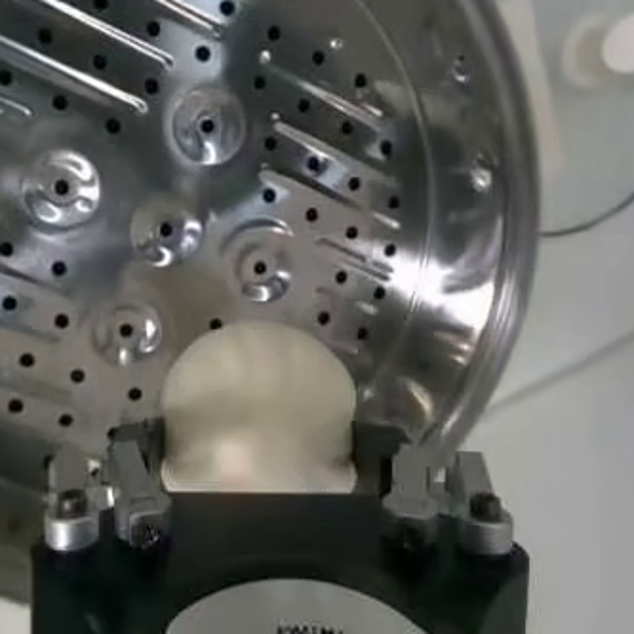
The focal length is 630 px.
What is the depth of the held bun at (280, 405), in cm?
23.8
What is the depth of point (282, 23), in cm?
28.8
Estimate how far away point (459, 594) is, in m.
0.134
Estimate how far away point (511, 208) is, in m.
0.267
